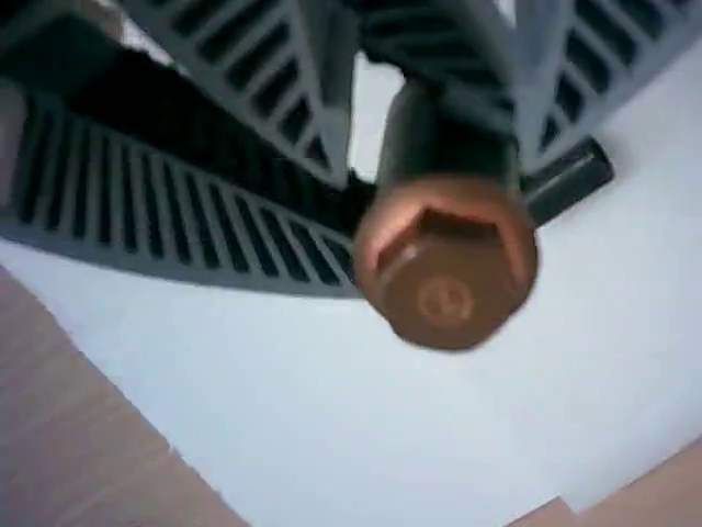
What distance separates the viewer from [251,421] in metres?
0.30

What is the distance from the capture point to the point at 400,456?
304mm

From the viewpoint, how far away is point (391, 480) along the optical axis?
0.978 ft

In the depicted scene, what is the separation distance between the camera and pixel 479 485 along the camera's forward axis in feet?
1.00

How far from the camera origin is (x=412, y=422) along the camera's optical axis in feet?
1.02

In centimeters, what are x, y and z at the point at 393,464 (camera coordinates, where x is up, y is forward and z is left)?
(-12.5, 30.1, -3.3)

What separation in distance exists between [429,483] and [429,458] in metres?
0.01

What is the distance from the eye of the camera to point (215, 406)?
11.62 inches

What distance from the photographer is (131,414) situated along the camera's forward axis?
0.942ft

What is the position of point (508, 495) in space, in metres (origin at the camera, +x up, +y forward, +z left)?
(-0.146, 0.307, -0.104)

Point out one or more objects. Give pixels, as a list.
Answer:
- black sleeve (450, 144)

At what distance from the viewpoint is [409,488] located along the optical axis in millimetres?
299
